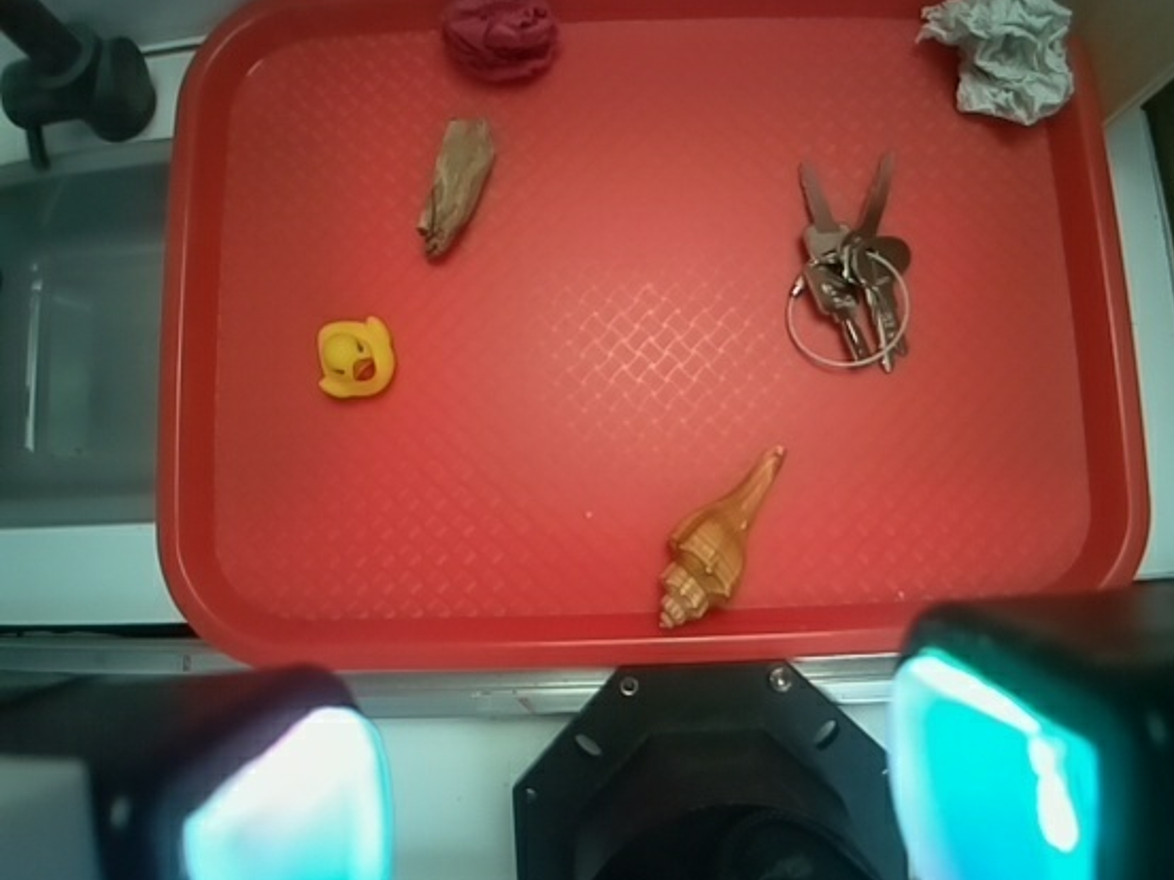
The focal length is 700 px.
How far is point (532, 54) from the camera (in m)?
0.295
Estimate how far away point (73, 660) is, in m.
0.286
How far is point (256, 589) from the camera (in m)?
0.289
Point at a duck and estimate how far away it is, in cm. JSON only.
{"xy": [356, 356], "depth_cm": 28.1}
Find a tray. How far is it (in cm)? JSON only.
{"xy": [598, 385], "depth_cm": 29.7}
